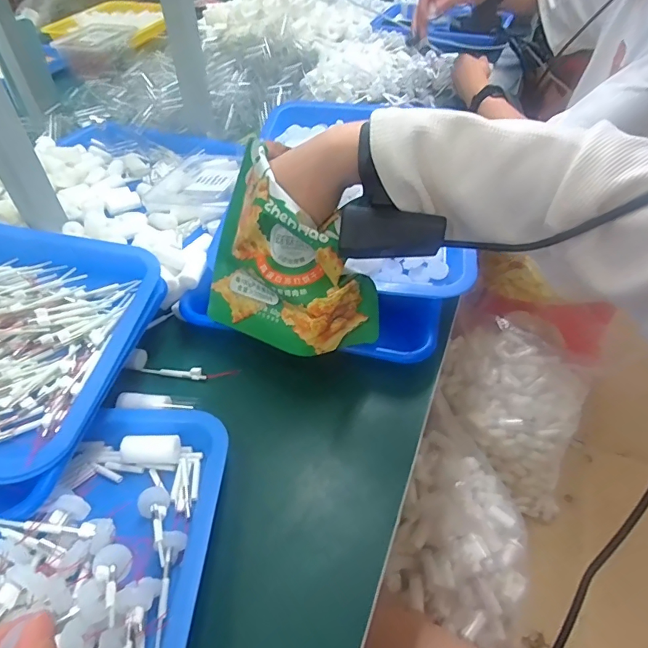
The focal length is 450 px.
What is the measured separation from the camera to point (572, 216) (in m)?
0.257

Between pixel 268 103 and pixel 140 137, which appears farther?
pixel 268 103

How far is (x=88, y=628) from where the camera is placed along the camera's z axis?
0.238m

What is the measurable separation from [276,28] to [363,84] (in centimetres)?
36.1

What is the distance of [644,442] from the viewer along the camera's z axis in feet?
3.750

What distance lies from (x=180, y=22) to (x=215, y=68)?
25.9 centimetres

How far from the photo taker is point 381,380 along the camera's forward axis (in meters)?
0.407

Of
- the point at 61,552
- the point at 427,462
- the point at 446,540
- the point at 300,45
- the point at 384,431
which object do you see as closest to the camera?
the point at 61,552

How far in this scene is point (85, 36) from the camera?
94.6 centimetres

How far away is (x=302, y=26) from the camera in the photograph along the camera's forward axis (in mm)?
1046

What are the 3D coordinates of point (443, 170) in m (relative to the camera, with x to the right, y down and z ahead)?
(0.073, -0.094, 0.276)

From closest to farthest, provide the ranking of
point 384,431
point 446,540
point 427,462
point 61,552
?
point 61,552 → point 384,431 → point 446,540 → point 427,462

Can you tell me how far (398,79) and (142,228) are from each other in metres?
0.581

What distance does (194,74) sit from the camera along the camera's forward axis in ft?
2.125

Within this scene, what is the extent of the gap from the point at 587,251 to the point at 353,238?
14.1 cm

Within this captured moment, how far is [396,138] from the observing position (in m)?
0.273

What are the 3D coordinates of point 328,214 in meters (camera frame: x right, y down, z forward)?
(0.003, -0.083, 0.341)

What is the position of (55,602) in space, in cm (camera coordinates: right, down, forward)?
(-14.5, 15.0, 24.4)

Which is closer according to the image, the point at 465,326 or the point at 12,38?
the point at 12,38

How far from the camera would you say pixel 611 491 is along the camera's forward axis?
3.608 ft

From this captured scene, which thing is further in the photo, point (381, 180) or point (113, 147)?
point (113, 147)

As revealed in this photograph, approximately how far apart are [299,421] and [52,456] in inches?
7.16

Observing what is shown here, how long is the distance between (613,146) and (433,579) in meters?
0.594
